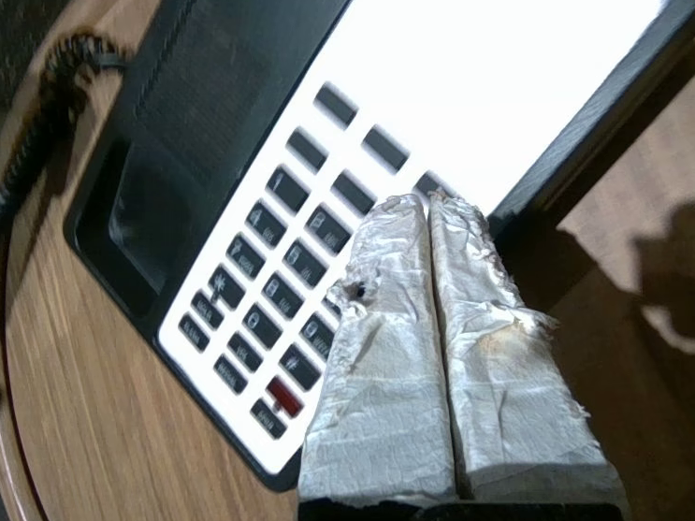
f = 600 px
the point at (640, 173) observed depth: 0.181 metres
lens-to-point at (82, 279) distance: 0.298 metres
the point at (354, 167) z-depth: 0.178 metres
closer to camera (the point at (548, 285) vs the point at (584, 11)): the point at (584, 11)
